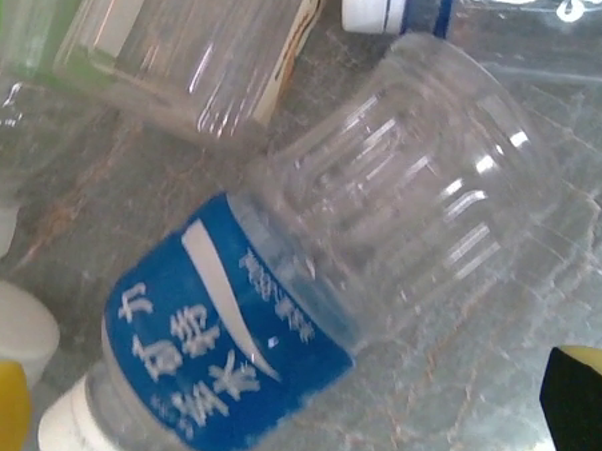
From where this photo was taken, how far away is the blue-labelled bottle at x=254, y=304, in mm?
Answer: 123 millimetres.
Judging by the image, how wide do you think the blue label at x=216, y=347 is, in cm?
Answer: 4.5 centimetres.
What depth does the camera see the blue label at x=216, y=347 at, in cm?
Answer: 12.4 centimetres.
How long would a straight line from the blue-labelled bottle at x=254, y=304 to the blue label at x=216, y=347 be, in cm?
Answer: 1.4 centimetres.
